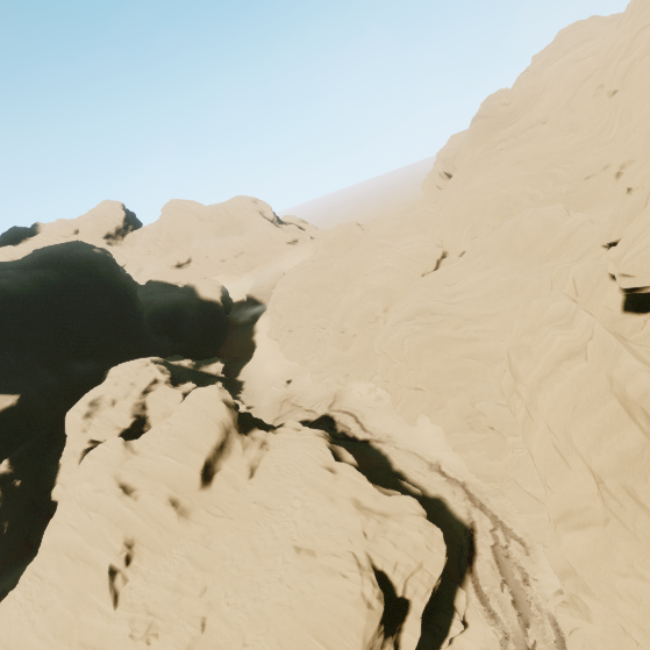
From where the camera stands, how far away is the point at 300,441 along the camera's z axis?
1088 inches

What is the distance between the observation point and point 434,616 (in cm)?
2063

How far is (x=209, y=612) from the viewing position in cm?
1685

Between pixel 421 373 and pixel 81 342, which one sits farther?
pixel 81 342

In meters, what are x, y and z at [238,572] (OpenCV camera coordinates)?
(-4.44, 12.67, 18.85)

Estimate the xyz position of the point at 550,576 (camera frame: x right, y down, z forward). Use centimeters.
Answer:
(1217, 1362, 2083)

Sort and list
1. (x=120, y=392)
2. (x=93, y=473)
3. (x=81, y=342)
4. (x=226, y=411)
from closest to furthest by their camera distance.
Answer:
(x=93, y=473) < (x=226, y=411) < (x=120, y=392) < (x=81, y=342)

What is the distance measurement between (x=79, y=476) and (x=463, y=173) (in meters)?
46.3

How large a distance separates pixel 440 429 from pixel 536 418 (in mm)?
20929

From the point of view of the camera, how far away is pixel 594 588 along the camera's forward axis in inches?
425

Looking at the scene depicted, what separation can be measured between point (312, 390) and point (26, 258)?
159 feet

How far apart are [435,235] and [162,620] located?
1638 inches

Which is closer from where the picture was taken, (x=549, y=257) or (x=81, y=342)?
(x=549, y=257)

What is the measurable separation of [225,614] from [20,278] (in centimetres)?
5421

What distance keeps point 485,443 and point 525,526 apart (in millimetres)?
5973

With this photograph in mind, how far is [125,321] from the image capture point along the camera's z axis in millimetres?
54720

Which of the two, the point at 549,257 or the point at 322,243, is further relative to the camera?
the point at 322,243

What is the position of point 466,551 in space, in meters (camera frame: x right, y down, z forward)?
(8.66, 13.95, 23.36)

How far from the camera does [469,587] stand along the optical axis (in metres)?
21.9

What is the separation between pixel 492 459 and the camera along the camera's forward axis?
27437 millimetres

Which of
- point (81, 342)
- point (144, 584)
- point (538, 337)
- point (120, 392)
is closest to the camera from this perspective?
point (538, 337)

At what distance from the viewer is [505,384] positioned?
47.1 feet

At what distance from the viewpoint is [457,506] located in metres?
26.1
